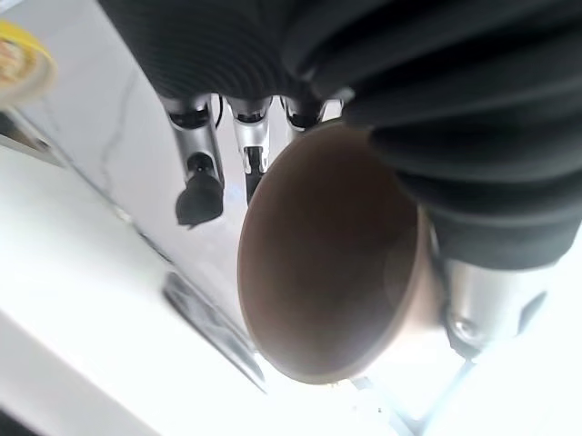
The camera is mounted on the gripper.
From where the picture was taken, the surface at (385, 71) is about 0.06 metres away.
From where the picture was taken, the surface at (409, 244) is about 0.15 metres away.
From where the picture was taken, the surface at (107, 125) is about 0.66 metres away.
